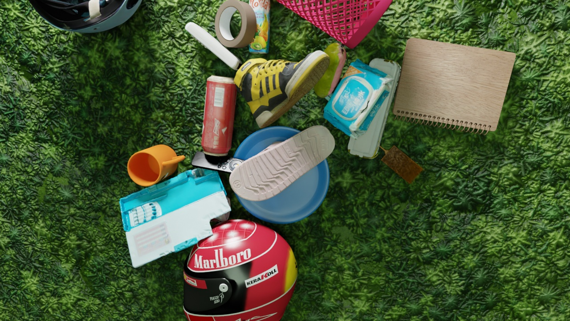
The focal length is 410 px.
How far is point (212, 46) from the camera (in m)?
0.86
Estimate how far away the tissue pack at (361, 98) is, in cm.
82.4
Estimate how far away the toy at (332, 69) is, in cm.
82.4
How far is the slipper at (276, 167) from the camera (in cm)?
87.4
